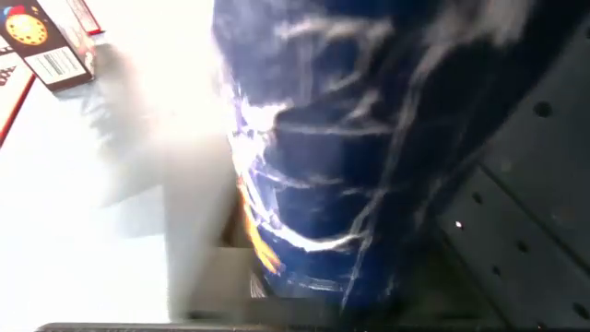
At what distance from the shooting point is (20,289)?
17.4cm

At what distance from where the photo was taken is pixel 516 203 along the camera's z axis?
112 millimetres

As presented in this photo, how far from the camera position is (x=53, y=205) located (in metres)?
0.211

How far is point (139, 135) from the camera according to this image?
25.1 cm

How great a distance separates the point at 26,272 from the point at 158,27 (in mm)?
318

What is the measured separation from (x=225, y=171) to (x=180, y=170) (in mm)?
35

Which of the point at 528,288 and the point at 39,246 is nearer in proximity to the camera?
the point at 528,288

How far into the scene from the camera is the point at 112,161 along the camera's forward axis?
0.767 feet

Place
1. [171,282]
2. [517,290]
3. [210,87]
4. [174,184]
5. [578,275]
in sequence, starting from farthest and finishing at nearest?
[210,87] > [174,184] > [171,282] > [517,290] > [578,275]

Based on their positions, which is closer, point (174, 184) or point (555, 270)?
point (555, 270)

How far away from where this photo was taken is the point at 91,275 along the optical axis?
0.176 meters

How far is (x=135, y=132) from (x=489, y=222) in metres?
0.258

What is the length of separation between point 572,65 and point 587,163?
0.029 meters

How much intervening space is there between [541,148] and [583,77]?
26mm

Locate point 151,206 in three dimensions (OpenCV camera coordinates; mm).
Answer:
(-97, 28, 205)

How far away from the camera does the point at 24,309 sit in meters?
0.167

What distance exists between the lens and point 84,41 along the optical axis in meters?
0.324

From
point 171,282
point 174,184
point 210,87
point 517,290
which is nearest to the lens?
point 517,290

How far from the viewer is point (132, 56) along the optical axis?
13.34 inches

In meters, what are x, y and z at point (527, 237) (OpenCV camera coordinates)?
(0.088, 0.027, 0.113)

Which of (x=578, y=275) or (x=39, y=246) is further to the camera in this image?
(x=39, y=246)

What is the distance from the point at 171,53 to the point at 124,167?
0.168 metres

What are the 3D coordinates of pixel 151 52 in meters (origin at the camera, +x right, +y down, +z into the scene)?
(-0.162, -0.130, 0.342)
